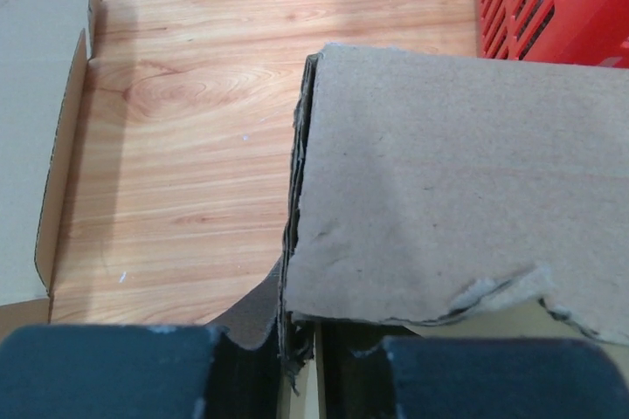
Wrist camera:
**The cardboard near (x=10, y=45) is the destination. Which way should the box near (x=480, y=223) be pushed: left or right?**
left

**Is 10 inches forward too short, in the sense that the gripper's fingertips would stop short of the cardboard near (x=10, y=45)?**
No

**Using the cardboard near (x=10, y=45) as the baseline, is the box near (x=480, y=223) closer to the camera or farther from it?**
closer

**To drag the box near (x=480, y=223) across to the cardboard near (x=10, y=45), does it go up or down in the image?**
up

